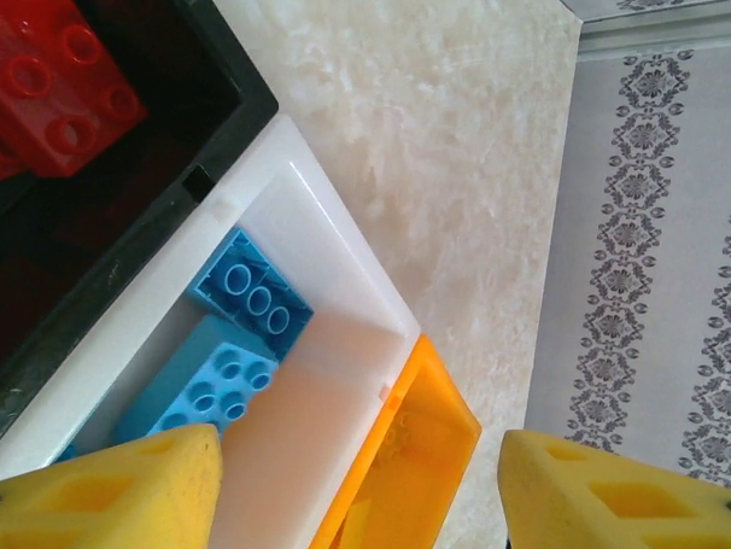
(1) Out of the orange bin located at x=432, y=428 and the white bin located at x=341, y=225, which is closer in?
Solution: The white bin is nearer.
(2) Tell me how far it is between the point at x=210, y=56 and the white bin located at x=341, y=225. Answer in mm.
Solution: Around 67 millimeters, point to point.
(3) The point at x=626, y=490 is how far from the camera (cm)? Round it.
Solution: The camera is 7 centimeters from the point at x=626, y=490.
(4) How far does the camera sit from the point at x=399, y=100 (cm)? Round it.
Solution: Depth: 30 centimeters.
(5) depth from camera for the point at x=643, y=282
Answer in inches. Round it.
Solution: It's 23 inches away.
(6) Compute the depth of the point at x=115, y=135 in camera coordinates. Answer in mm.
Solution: I'd estimate 131 millimeters.
